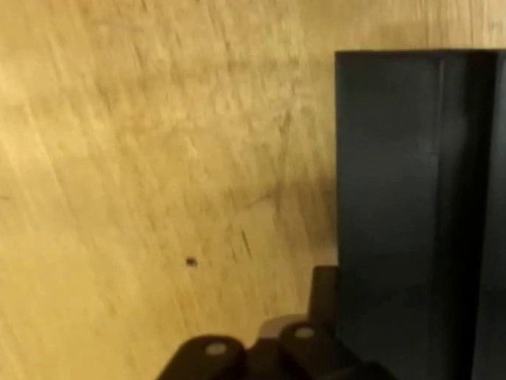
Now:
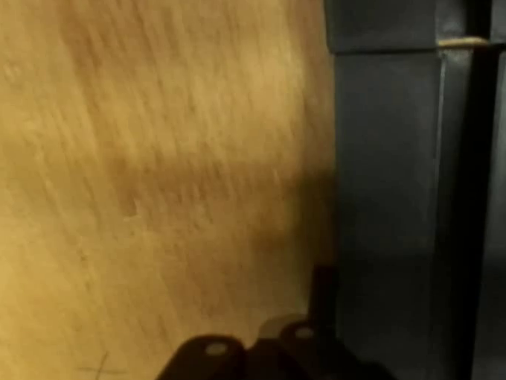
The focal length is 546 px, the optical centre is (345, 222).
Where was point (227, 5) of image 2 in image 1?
out of view
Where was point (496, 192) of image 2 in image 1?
moved
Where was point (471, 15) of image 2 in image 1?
out of view
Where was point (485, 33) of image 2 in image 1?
out of view
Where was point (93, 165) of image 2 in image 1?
out of view
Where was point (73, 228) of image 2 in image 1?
out of view
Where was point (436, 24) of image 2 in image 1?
out of view
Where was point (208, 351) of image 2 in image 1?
on the gripper
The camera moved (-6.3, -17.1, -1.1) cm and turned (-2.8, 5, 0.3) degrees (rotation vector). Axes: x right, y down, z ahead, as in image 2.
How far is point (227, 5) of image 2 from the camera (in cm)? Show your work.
Match in image 1: out of view, so can't triangulate
Depth by eye ≈ 13.3 cm
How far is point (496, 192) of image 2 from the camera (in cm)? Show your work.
Match in image 1: it moved, so can't triangulate
Depth by eye ≈ 13.1 cm
